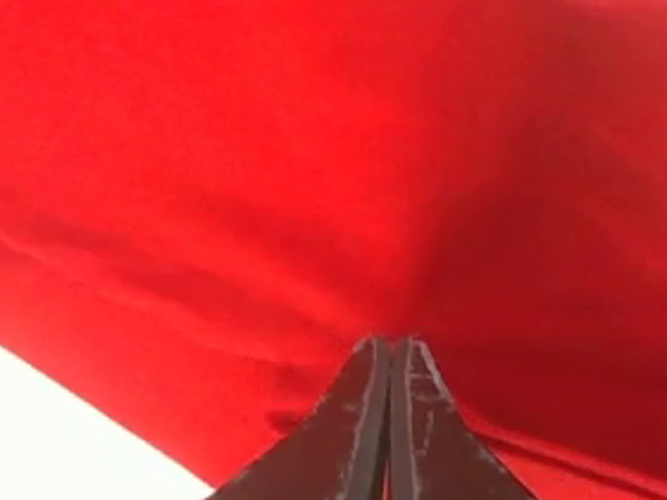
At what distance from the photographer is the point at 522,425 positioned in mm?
216

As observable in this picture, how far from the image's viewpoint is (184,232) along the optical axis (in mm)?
233

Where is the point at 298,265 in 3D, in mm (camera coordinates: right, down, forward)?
(-8, 4, 227)

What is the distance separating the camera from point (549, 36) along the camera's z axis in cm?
18.5

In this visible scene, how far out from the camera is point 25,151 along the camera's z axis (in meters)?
0.241

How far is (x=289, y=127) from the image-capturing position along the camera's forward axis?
0.214m

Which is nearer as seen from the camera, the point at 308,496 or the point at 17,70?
the point at 308,496

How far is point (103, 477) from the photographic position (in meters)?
0.289

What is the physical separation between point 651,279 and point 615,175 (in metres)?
0.025

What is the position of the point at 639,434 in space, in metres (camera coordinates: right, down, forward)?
(0.070, 0.042, 0.209)

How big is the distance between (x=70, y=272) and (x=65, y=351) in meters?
0.025

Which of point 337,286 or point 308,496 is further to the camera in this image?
point 337,286

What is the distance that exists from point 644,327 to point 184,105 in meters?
0.117

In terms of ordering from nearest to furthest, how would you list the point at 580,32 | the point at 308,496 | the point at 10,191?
the point at 308,496 < the point at 580,32 < the point at 10,191

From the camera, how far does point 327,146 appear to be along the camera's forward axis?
8.38 inches

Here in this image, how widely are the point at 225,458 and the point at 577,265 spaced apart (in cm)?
11.4

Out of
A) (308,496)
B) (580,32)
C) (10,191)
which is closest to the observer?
(308,496)

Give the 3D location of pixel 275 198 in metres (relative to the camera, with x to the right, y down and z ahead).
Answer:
(-0.013, -0.012, 0.222)

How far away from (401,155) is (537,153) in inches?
1.22

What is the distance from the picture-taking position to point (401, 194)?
0.692ft

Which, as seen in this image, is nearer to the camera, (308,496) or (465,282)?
(308,496)

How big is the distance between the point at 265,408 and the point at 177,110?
81 millimetres

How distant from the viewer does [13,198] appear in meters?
0.248
